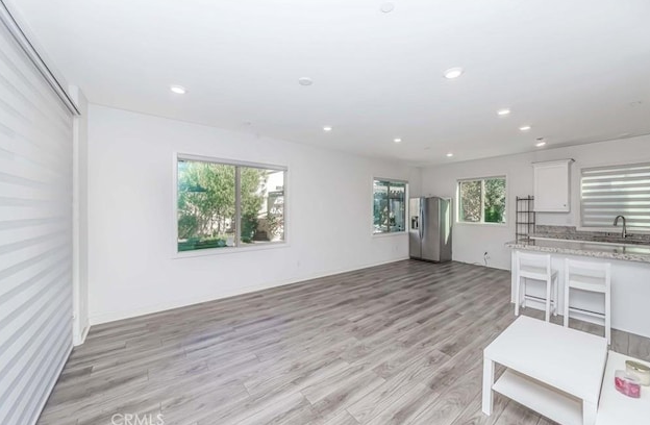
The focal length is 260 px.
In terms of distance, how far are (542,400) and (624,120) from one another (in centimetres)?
419

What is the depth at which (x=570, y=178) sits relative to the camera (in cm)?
512

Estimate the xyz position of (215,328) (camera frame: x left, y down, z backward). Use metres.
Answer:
(1.29, 1.37, -3.09)

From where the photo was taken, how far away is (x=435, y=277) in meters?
5.35

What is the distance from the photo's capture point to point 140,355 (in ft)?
8.27

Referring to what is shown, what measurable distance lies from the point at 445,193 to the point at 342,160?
10.7 feet

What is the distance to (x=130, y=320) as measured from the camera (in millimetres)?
3277

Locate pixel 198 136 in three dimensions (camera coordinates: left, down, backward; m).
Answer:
(1.87, -1.12, -3.87)

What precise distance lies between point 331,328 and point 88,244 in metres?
3.06

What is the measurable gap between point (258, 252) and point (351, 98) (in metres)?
2.90

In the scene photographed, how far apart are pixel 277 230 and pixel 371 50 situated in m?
3.45

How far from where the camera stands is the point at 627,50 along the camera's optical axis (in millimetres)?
2067

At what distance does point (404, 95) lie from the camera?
288 centimetres

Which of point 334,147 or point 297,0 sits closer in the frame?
point 297,0

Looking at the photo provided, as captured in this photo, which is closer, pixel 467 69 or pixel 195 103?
pixel 467 69

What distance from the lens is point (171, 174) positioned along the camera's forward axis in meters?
3.65

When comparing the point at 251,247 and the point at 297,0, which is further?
the point at 251,247

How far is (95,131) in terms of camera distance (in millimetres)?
3162

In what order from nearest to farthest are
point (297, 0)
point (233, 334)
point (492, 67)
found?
point (297, 0) → point (492, 67) → point (233, 334)

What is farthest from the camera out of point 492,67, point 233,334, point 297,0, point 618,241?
point 618,241

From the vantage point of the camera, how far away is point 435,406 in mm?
1909

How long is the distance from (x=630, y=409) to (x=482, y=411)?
0.77m

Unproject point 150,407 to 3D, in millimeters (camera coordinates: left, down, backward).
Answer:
(1245, 1393, -1875)
